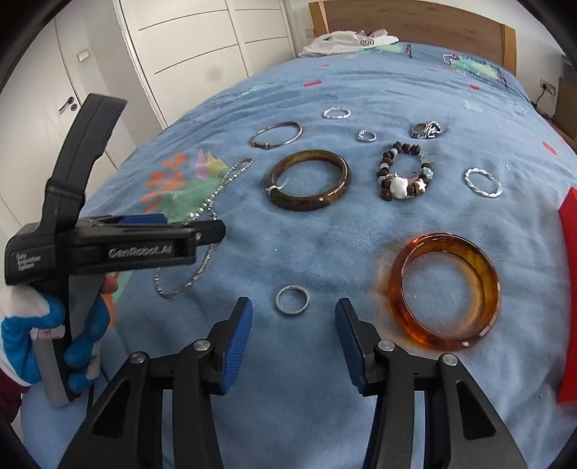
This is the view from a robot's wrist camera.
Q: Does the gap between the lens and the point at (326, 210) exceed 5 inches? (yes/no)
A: Yes
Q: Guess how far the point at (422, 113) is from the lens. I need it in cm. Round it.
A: 24 centimetres
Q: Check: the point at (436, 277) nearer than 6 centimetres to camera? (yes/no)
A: No
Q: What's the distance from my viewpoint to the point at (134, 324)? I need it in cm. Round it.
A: 14 centimetres
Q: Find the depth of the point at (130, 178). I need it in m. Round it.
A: 0.35 metres
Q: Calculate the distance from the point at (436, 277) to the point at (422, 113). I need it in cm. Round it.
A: 26 centimetres
